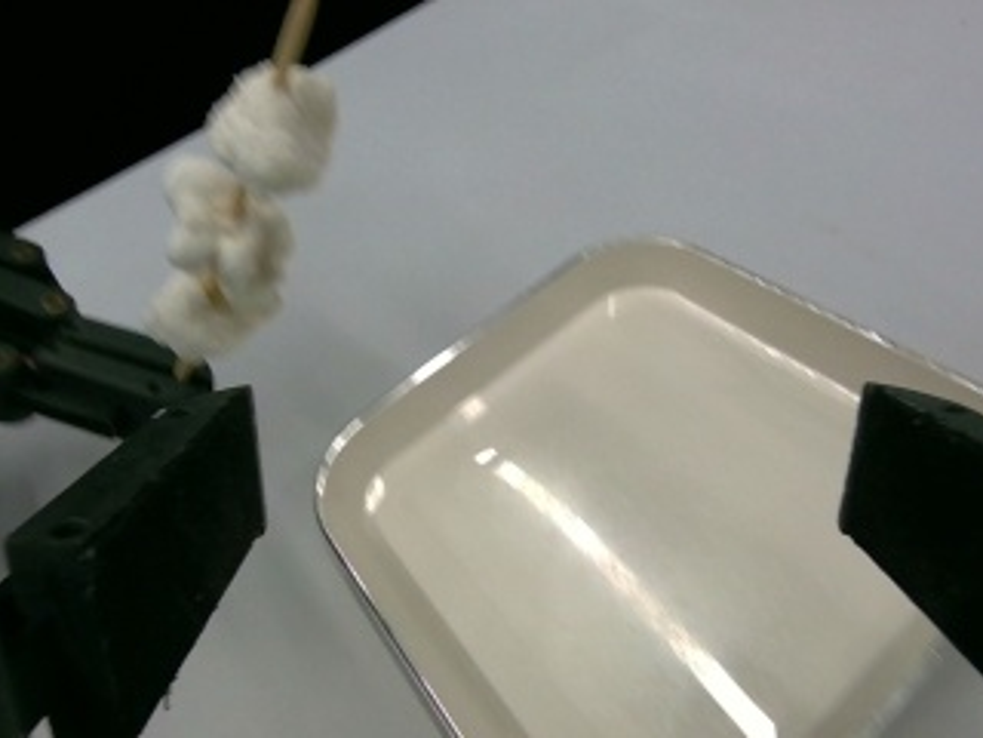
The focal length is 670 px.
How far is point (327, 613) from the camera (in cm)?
19.4
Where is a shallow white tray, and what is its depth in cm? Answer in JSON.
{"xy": [579, 493], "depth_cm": 19.5}
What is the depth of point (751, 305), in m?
0.212
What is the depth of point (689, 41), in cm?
35.8
